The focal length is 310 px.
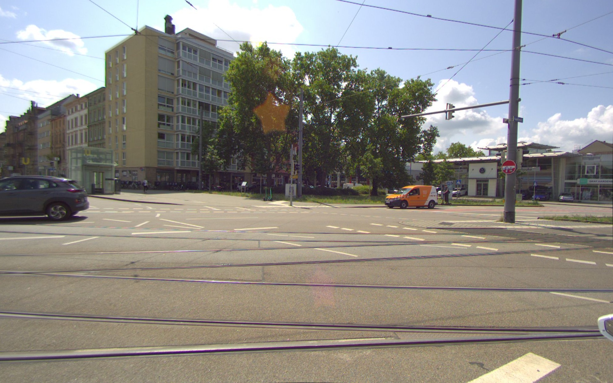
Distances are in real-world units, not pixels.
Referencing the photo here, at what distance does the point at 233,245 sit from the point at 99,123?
62.9 meters

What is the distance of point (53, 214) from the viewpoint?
1110 cm

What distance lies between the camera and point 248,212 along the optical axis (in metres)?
16.6

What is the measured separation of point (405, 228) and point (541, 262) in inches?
188

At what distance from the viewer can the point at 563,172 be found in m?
52.7

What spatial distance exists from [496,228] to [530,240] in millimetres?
2426

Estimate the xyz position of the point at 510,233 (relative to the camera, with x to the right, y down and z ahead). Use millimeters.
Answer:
(6545, 1251, 10224)

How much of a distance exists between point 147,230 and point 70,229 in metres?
2.33

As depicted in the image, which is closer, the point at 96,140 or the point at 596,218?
the point at 596,218

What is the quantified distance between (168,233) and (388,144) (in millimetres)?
42996

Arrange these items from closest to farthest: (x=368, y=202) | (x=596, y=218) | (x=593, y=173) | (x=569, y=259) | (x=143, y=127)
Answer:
(x=569, y=259)
(x=596, y=218)
(x=368, y=202)
(x=143, y=127)
(x=593, y=173)

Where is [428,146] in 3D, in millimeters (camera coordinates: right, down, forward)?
(16597, -6383, 43603)

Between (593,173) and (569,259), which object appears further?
(593,173)

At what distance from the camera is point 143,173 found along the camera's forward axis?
46257mm

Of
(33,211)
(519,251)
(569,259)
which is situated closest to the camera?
(569,259)

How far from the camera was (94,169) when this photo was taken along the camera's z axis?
30.1 meters

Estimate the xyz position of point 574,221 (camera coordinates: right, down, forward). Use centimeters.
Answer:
(1172, 116, 1386)

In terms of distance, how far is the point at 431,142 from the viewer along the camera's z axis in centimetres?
4408

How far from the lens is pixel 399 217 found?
14592 millimetres

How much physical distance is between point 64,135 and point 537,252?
87.9 m

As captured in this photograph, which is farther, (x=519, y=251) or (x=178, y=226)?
(x=178, y=226)

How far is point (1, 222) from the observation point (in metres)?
11.0

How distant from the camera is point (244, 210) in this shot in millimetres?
18063
